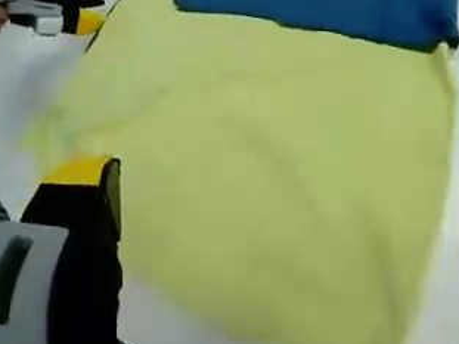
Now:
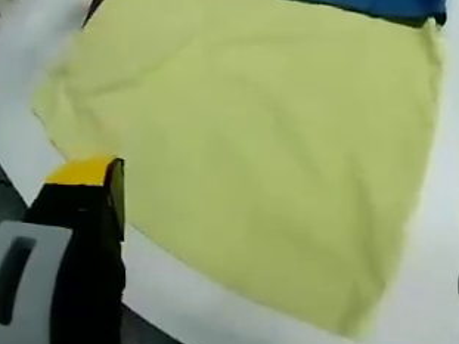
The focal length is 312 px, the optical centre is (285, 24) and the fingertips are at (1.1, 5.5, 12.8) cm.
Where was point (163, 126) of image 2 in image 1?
[155, 167]
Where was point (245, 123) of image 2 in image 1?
[242, 164]
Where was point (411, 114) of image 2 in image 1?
[423, 151]
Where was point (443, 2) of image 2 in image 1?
[455, 24]
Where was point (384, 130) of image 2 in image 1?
[393, 169]
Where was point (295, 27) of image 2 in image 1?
[295, 57]
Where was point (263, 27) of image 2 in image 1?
[261, 57]
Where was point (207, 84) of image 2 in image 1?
[200, 123]
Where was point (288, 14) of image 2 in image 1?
[287, 42]
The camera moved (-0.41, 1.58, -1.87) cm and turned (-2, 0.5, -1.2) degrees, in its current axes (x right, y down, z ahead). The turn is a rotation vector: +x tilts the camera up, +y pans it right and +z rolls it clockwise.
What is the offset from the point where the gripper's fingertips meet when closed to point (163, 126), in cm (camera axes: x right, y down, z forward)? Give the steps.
In image 1: (155, 167)
Lens distortion: too large to triangulate
Estimated depth ≈ 22.1 cm
Right of the camera ≈ -9.6 cm
Down from the camera ≈ 7.9 cm
From the fingertips = (right, down, depth) - fingertips = (-9.6, 7.9, 22.1) - (1.1, 5.5, 12.8) = (-10.7, 2.4, 9.3) cm
Between the fingers? no
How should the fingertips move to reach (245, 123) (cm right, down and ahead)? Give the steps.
In image 1: (242, 164)
Lens distortion: too large to triangulate
Estimated depth ≈ 21.5 cm
Right of the camera ≈ -2.9 cm
Down from the camera ≈ 7.1 cm
From the fingertips = (right, down, depth) - fingertips = (-2.9, 7.1, 21.5) - (1.1, 5.5, 12.8) = (-4.0, 1.6, 8.7) cm
Between the fingers? no
